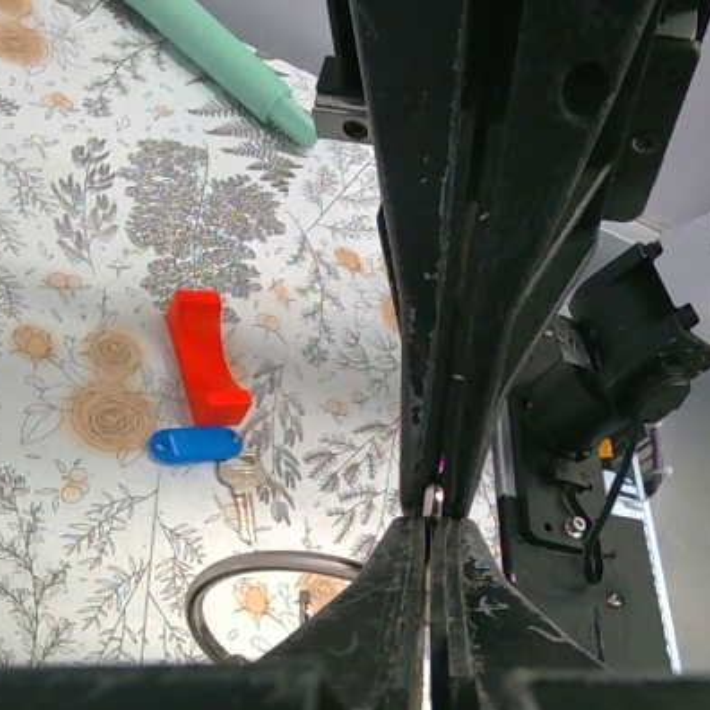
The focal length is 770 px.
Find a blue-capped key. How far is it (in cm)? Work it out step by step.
Pixel: (180, 447)
Opposite edges: (149, 445), (241, 445)
Apparent size = 241 - 149 = 92 px
True size: about 4.6 cm
Depth = focal length * true size / apparent size = 770 * 4.6 / 92 = 38.5 cm
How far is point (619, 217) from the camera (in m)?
0.18
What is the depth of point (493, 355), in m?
0.13
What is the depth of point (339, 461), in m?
0.45
